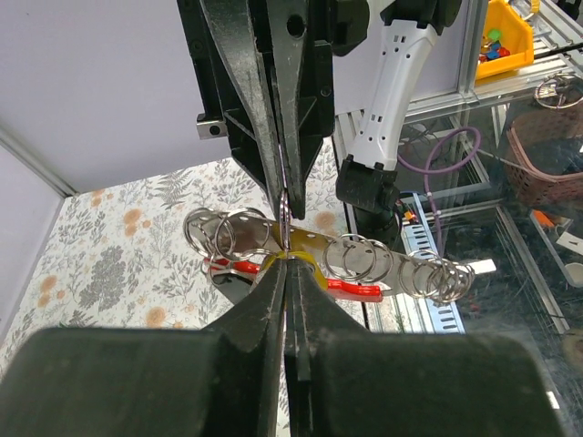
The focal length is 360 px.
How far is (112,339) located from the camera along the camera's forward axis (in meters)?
0.033

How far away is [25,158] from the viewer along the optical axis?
848 millimetres

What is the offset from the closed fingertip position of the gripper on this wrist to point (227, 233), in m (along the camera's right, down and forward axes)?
(-0.026, -0.014, 0.010)

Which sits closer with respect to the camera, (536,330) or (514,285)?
(536,330)

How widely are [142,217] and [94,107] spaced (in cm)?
26.1

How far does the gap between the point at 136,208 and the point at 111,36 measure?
0.358 metres

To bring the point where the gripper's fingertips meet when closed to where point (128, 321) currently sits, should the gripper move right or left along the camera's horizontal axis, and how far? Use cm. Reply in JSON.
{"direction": "left", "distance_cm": 29.9}

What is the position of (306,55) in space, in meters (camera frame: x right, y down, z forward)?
(0.007, -0.084, 0.177)

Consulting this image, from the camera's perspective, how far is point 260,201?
28.99 inches

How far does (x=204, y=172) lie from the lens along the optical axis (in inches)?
32.90

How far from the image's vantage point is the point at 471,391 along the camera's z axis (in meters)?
0.030

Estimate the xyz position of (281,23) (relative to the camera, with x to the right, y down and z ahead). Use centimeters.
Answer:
(-0.5, -8.3, 14.7)

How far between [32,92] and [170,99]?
0.283m

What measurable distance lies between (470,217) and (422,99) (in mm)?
334

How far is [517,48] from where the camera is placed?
761 mm

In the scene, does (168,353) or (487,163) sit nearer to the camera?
(168,353)

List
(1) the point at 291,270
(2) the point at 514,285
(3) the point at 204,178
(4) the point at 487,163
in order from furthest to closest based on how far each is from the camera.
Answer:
(3) the point at 204,178, (4) the point at 487,163, (2) the point at 514,285, (1) the point at 291,270

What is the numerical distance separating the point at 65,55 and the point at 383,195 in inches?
26.21

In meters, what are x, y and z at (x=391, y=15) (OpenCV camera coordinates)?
(0.127, -0.272, 0.457)

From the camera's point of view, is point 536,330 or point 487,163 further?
point 487,163

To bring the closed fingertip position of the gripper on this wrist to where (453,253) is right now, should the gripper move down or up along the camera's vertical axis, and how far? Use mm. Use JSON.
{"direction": "down", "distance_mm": 30}

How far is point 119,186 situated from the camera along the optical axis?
88.9 cm

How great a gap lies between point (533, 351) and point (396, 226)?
26.0 centimetres

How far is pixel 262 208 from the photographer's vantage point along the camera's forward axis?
28.53 inches

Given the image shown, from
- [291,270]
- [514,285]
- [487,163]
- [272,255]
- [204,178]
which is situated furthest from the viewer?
[204,178]

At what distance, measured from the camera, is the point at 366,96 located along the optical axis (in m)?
0.802

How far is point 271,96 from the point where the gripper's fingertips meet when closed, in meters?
0.072
